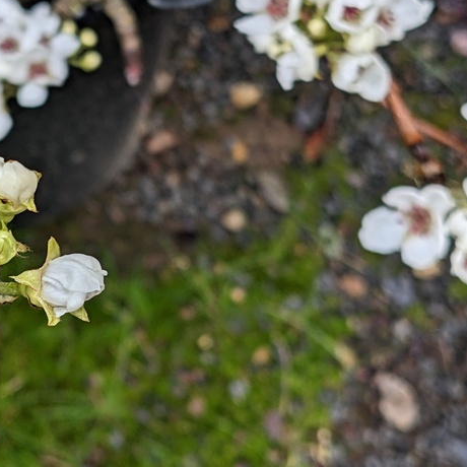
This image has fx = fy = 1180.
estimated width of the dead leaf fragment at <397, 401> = 19 mm
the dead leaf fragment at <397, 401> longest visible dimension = 30 mm
